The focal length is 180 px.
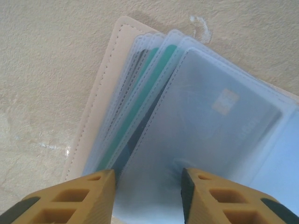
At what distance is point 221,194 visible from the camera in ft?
0.238

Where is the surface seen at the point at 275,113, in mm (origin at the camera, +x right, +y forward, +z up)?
(65, 93, -2)

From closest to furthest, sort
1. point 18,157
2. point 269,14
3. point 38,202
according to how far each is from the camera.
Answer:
point 38,202 < point 269,14 < point 18,157

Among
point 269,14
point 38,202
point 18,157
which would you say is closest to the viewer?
point 38,202

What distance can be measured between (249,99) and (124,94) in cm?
6.4

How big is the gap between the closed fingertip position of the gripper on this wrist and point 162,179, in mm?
9

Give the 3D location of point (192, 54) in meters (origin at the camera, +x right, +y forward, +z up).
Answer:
(0.022, 0.091, 0.028)

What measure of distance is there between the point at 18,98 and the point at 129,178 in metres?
0.077

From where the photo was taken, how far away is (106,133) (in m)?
0.099

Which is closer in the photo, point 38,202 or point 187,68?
point 38,202

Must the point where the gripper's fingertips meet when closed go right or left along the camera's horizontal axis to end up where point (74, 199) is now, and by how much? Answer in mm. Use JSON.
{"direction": "left", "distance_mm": 30}

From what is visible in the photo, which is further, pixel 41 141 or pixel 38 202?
pixel 41 141

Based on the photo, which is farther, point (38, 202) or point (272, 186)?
point (272, 186)

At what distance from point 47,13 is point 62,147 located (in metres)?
0.072

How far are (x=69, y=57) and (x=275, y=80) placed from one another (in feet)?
0.353

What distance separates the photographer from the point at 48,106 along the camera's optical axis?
0.103 metres

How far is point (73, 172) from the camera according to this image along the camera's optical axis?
0.109 metres

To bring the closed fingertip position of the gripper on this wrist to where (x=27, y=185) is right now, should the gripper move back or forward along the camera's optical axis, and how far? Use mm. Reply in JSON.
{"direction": "forward", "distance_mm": 18}

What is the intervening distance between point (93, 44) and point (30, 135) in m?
0.064

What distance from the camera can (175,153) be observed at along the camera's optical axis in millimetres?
97

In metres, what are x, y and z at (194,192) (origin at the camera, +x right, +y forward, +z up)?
(0.018, 0.073, -0.033)

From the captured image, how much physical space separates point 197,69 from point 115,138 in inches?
2.16

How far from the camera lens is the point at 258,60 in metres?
0.092

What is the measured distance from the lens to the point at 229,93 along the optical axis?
0.304ft

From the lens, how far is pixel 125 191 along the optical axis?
0.099 meters

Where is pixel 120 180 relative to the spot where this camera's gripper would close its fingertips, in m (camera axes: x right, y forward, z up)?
(-0.016, 0.005, -0.003)

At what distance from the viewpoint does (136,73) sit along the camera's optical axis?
9.3cm
